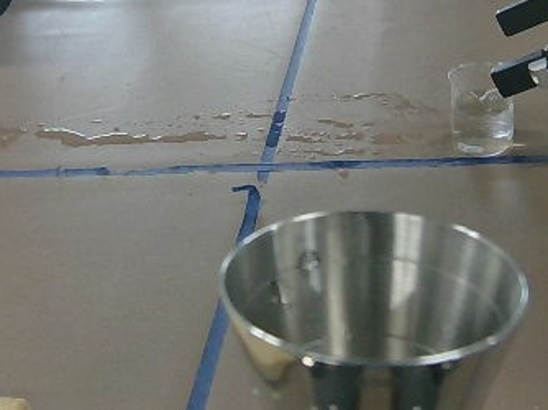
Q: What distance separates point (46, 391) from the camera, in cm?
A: 44.8 centimetres
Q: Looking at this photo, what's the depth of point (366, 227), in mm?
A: 249 millimetres
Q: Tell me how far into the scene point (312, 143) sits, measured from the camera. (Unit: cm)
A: 62.0 centimetres
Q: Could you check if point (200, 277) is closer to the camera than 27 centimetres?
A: No
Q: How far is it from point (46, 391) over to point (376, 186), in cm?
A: 26.2 centimetres
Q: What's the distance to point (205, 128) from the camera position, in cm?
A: 66.4 centimetres
